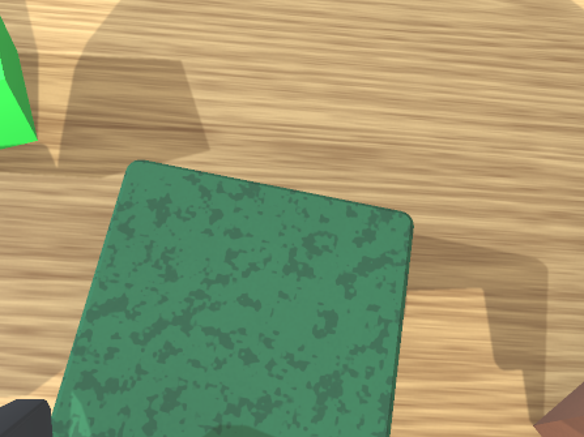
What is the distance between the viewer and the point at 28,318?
0.489 ft

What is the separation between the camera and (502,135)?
17.8 centimetres

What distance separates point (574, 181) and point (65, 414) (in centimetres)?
13.4

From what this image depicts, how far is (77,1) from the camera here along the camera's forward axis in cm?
18.1

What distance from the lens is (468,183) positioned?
0.564 feet

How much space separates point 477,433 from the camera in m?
0.15

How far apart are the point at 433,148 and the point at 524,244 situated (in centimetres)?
3.3

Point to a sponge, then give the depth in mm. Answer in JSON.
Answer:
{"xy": [237, 321], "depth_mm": 128}

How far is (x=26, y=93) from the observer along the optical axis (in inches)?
6.66

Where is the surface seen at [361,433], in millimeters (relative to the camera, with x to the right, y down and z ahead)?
(13, 39, 123)

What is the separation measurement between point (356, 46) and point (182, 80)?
0.05 metres

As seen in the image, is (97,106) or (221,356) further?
(97,106)

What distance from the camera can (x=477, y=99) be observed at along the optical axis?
7.15 inches

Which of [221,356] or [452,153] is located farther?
[452,153]

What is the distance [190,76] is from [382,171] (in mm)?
56

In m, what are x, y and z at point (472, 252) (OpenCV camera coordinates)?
(0.044, 0.008, 0.165)

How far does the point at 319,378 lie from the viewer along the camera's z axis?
4.95 inches
